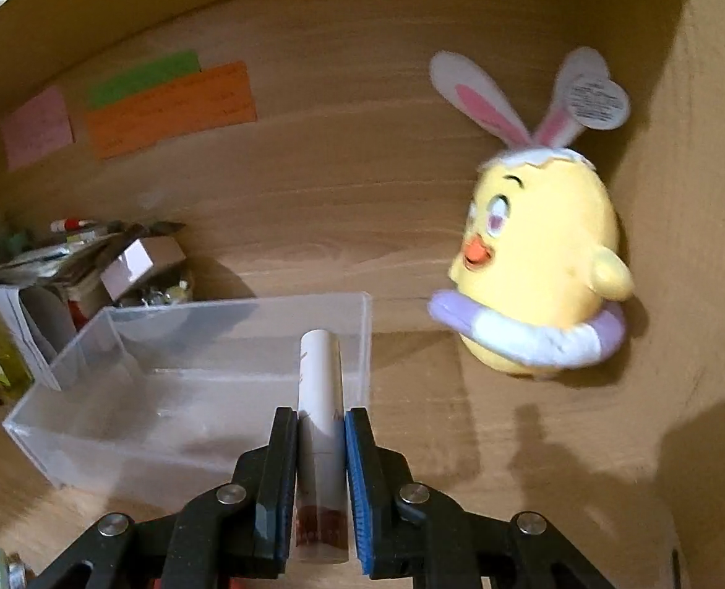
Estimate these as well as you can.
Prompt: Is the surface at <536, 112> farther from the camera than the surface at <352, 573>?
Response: yep

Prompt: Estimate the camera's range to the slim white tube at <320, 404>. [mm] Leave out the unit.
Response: 118

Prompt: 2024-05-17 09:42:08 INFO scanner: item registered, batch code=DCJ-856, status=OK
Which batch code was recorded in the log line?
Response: The recorded batch code is DCJ-856.

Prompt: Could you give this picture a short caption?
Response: A robot gripper at work in a wooden nook, watched by a yellow chick plush with bunny ears.

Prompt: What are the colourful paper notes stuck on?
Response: The wooden back wall

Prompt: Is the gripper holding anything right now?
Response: Yes, it is holding a slim, mostly white cylinder upright between its jaws.

